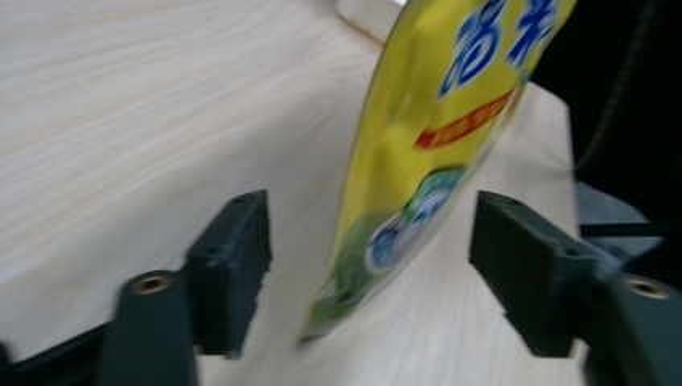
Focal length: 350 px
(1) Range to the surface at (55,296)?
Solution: Somewhere near 13.6 cm.
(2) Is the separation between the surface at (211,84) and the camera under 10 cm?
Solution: no
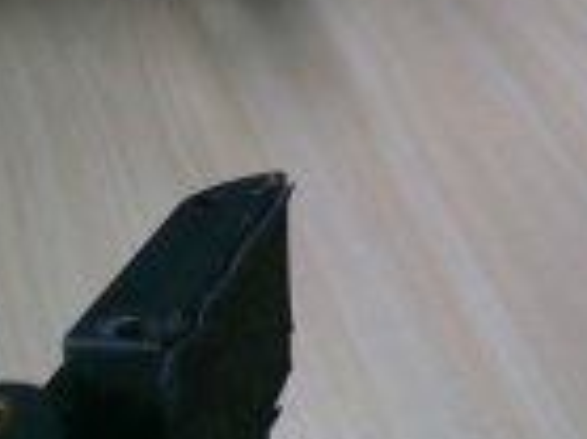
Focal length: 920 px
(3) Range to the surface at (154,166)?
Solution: Somewhere near 32.8 cm.
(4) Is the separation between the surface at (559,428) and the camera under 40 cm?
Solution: yes
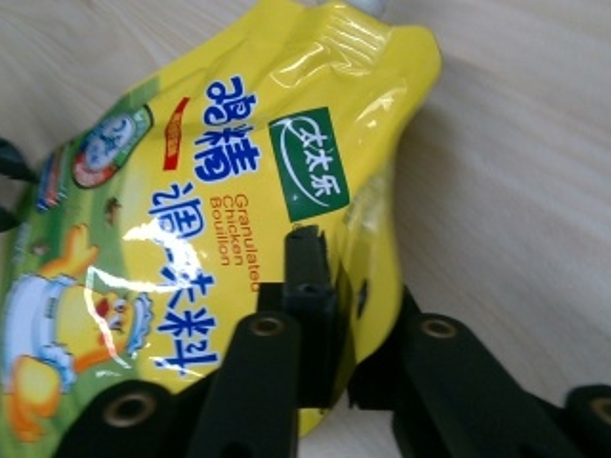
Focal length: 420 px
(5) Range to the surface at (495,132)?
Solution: Somewhere near 12.6 cm.
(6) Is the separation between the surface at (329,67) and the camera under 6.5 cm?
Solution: no
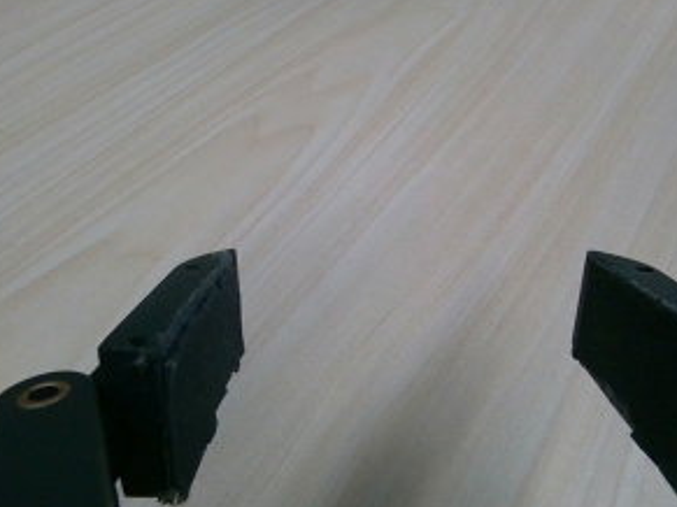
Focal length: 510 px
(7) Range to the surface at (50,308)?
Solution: Somewhere near 16.3 cm.
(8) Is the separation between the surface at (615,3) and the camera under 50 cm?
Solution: yes
